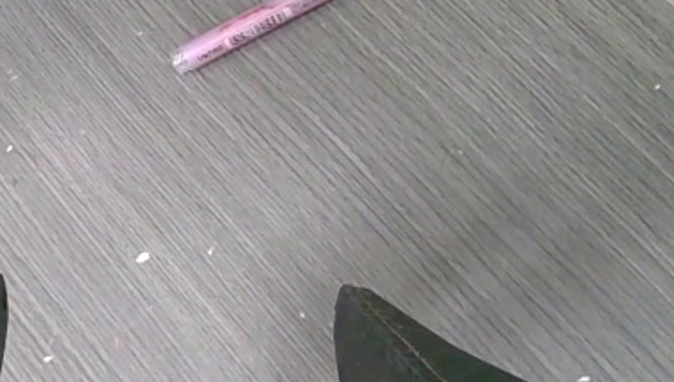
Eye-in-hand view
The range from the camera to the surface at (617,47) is 31cm.
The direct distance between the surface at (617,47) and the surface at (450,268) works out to 10cm.
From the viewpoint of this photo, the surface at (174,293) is 32cm away.
